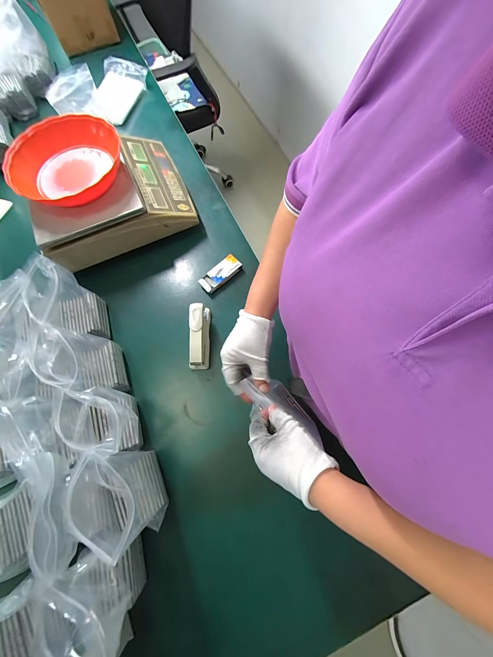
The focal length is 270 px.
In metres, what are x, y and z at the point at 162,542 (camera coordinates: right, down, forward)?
(-0.129, 0.330, 0.422)

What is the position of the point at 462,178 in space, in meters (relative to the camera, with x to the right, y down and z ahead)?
(0.119, -0.082, 0.151)

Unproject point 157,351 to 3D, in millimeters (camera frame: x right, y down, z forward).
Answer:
(-178, 46, 544)

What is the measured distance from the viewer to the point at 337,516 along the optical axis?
26.3 cm

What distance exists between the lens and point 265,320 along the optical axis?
371 mm

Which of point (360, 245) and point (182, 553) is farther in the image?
point (182, 553)

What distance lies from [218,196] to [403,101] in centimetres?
54.0

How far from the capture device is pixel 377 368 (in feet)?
0.664

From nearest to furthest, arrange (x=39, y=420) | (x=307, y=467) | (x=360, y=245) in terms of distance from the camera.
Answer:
(x=360, y=245)
(x=307, y=467)
(x=39, y=420)

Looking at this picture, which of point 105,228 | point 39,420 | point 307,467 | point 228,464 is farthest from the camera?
point 105,228

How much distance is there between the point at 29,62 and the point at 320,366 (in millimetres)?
1126

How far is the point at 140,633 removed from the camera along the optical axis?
1.213 feet

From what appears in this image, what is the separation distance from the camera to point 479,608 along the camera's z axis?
7.99 inches

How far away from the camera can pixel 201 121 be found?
3.830 feet

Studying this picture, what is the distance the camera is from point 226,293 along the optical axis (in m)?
0.570

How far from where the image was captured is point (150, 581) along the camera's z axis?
0.399m

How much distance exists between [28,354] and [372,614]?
0.609 meters

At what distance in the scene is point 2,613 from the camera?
35.9 centimetres

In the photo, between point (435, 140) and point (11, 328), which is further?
point (11, 328)

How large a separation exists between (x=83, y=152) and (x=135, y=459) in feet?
1.975

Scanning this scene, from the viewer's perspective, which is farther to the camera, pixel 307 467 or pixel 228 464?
pixel 228 464

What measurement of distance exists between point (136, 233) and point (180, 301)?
16.4 cm

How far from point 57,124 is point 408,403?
29.45 inches
